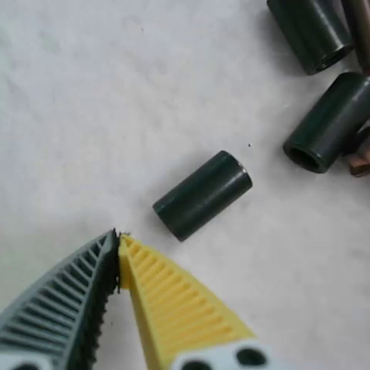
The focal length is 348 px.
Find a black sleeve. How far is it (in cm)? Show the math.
Position in the image: (202, 195)
Endpoints: (165, 224), (241, 164)
Span in the image = √((241 - 165)² + (224 - 164)²) = 97 px
Physical span ≈ 3.8 cm
Distance = focal length × physical span / span in the image = 348 × 3.8 / 97 = 13.6 cm
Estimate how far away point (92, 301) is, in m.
0.10
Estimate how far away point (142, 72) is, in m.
0.16
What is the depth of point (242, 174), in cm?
13.8
